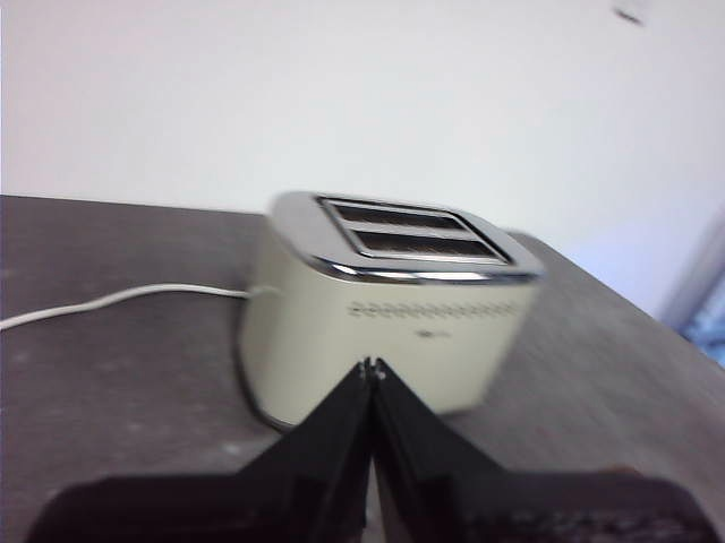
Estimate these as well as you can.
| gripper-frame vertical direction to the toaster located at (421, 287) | down |
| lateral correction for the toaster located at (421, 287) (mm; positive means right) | 39 |
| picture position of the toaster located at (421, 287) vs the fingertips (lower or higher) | higher |
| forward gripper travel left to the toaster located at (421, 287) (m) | 0.249 |
